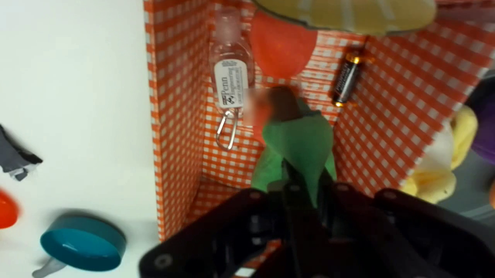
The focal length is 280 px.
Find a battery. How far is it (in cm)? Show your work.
Position in the image: (349, 72)
Edges: (336, 106), (357, 52)
Size in the image = sqrt((357 - 336)^2 + (106 - 52)^2) = 58 px
Real size ≈ 4.9 cm
Depth = focal length * real size / size in the image = 280 * 4.9 / 58 = 23.7 cm
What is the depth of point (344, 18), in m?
0.110
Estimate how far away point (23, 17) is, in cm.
24.5
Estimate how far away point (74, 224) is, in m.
0.392
